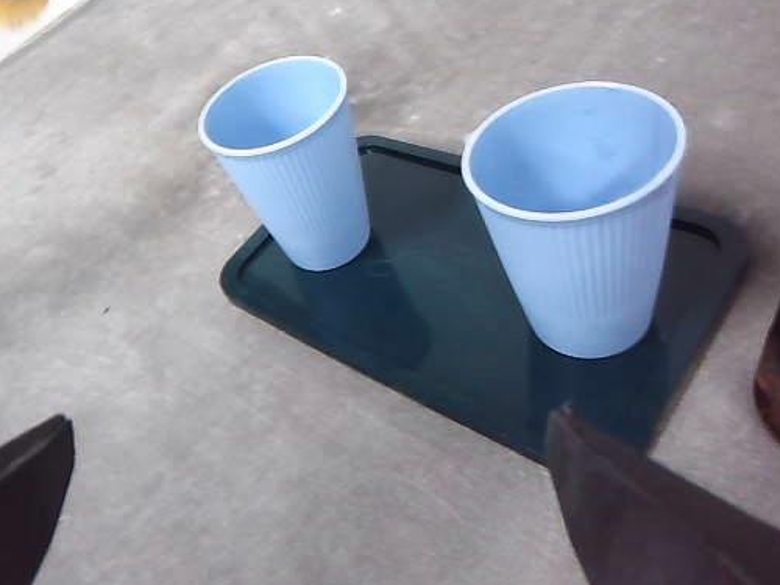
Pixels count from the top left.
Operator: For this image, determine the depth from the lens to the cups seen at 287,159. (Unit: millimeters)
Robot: The depth is 357 mm.
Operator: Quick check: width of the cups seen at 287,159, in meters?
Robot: Around 0.070 m, I'd say.
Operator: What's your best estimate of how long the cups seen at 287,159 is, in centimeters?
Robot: Around 12.1 cm, longest side.
